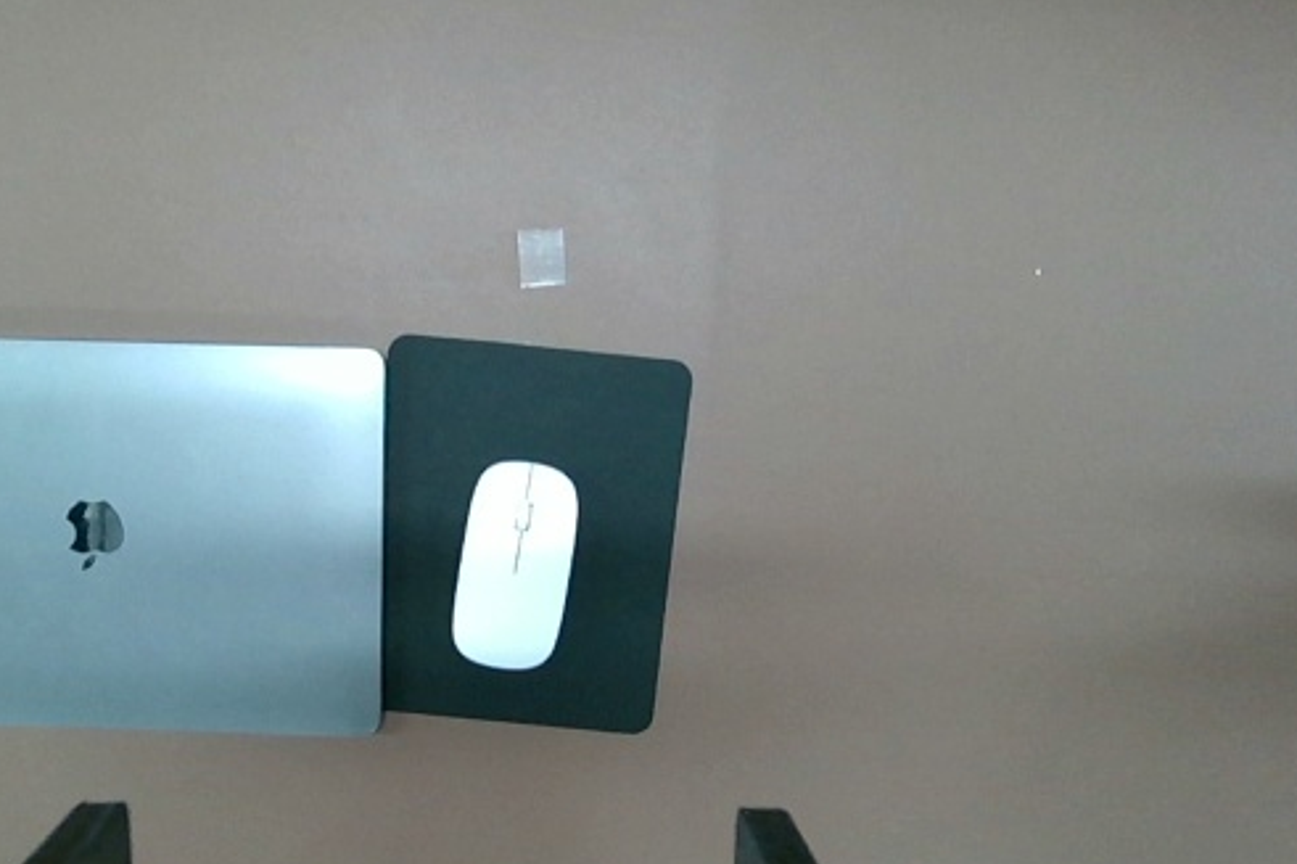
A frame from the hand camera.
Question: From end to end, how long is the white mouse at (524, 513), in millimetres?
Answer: 109 mm

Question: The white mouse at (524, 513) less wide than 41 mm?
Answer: no

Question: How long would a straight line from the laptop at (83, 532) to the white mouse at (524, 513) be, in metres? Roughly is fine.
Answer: 0.23 m

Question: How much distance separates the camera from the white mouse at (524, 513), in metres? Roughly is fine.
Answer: 0.54 m

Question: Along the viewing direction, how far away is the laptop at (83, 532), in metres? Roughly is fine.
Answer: 0.54 m

